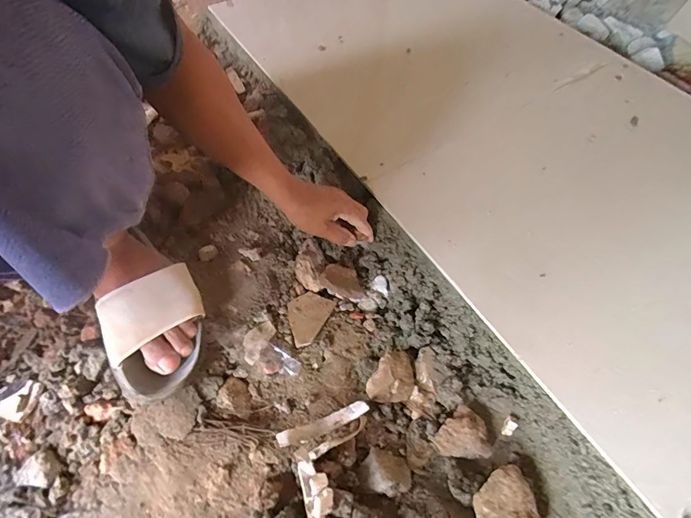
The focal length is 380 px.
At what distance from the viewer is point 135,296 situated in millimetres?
449

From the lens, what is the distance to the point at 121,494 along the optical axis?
1.330 ft

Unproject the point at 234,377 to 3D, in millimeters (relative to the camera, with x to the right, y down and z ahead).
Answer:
(-136, 144, 466)

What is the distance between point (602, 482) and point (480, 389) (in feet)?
0.453

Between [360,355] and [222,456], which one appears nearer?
[222,456]

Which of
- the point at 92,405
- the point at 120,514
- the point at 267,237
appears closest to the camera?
the point at 120,514

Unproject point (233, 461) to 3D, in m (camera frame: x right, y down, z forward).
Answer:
(-0.120, 0.218, 0.412)

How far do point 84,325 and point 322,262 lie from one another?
31.8cm

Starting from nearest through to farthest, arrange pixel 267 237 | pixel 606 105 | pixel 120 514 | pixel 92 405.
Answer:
pixel 120 514
pixel 92 405
pixel 267 237
pixel 606 105

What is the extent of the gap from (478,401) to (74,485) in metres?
0.460

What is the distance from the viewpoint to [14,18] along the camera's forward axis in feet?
0.529

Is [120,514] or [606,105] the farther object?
[606,105]

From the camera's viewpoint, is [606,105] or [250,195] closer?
[250,195]

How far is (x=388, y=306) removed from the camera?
1.709 ft

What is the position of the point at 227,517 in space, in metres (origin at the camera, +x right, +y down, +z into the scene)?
(-0.120, 0.264, 0.390)

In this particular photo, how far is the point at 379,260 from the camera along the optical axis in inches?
21.16

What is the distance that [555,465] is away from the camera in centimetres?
40.8

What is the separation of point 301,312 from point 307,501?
21.5cm

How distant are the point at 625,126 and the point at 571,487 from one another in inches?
22.98

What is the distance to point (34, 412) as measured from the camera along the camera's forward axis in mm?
458

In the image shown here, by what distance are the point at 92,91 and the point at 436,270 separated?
407 mm

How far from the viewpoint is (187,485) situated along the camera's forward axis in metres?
0.401

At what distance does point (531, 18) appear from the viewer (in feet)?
2.793
